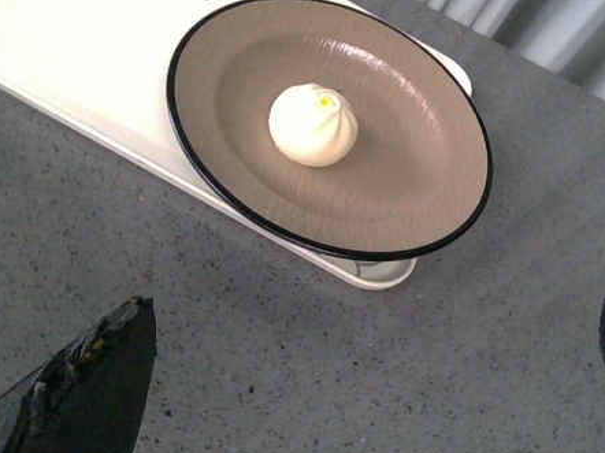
Q: After going 50 cm forward, am I still short of the cream tray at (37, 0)? Return a boolean.
A: False
Q: In this image, is the black-rimmed plate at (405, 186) less than 10 cm from the tips of the fingers? Return a boolean.
A: False
Q: Straight-line distance, gripper fingertips to the white bun (cm)?
A: 24.2 cm.
